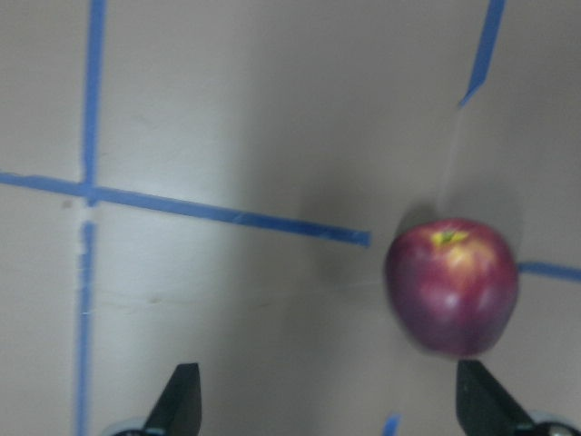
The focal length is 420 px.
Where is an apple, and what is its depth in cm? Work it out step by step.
Position in the image: (450, 268)
Opposite edges: (390, 300), (517, 275)
Size in the image = sqrt((517 - 390)^2 + (300 - 275)^2) = 129 px
Actual size: about 7.3 cm
Distance = focal length * actual size / size in the image = 420 * 7.3 / 129 = 23.8 cm
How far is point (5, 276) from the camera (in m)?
0.31
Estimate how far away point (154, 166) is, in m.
0.29
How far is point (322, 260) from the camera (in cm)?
29.8
